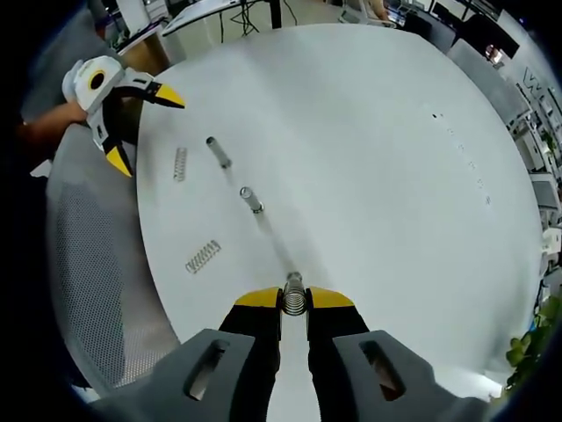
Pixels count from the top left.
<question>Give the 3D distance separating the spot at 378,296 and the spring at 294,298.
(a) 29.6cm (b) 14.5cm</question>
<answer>b</answer>
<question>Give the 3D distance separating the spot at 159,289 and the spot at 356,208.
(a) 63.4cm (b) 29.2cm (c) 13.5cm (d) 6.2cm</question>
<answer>b</answer>
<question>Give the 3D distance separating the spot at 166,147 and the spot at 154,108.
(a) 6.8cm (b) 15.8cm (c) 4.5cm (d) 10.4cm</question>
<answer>b</answer>
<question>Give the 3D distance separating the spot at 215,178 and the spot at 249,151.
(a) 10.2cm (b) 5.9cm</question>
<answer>b</answer>
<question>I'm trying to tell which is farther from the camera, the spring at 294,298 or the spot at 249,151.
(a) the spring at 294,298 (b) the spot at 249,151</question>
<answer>b</answer>
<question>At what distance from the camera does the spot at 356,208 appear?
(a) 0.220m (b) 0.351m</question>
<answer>a</answer>
